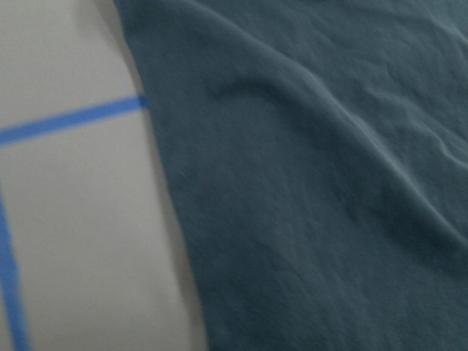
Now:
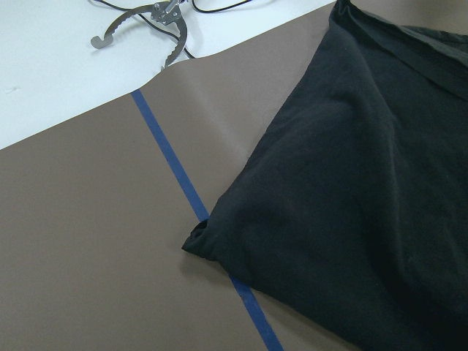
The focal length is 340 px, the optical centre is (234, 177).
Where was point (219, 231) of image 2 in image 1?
out of view
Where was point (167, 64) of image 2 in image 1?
out of view
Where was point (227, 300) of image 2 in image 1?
out of view
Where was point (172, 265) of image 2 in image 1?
out of view
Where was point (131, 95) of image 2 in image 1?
out of view
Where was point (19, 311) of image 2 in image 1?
out of view
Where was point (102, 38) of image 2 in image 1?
out of view
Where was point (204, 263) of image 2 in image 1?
out of view
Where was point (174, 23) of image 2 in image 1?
out of view
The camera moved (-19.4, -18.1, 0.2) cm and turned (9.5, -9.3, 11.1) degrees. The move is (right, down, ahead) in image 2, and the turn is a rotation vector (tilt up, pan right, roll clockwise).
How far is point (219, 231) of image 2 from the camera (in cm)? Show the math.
Same point in image 1: out of view, so can't triangulate
Estimated depth ≈ 27.6 cm
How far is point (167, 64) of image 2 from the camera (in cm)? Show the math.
Same point in image 1: out of view, so can't triangulate
Estimated depth ≈ 50.0 cm
